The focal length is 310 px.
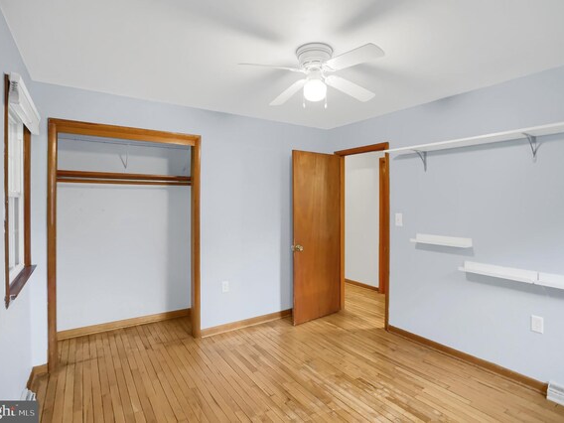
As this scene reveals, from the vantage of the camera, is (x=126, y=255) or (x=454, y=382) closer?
(x=454, y=382)

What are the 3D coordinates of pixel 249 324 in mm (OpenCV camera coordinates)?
(-371, 1303, 3641)

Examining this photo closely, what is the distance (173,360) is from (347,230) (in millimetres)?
3680

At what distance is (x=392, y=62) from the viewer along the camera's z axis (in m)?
2.19

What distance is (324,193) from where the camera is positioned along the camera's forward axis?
3.86 m

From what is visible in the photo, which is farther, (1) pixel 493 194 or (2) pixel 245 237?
(2) pixel 245 237

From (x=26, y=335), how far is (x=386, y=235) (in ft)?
10.8

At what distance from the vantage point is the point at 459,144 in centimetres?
268

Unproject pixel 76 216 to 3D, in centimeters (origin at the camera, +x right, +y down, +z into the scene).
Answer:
(-218, 6, 338)

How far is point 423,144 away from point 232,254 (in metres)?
2.28

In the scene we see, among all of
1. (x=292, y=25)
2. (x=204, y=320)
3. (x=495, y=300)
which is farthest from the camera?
(x=204, y=320)

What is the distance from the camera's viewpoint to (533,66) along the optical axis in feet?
7.34

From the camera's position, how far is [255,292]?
3.68 metres

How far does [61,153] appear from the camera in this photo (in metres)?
3.35

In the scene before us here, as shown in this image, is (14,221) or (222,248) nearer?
(14,221)

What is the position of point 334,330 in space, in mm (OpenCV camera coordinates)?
(584, 1325, 3499)

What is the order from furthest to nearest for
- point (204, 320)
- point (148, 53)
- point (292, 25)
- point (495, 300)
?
point (204, 320) > point (495, 300) > point (148, 53) > point (292, 25)

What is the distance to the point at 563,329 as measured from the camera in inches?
87.3

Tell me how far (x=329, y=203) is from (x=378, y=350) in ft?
5.71

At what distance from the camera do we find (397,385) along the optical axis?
240 centimetres

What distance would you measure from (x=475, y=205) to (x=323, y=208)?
1.65 m

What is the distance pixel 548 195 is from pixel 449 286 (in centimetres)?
109

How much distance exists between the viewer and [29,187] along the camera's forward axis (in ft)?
8.20
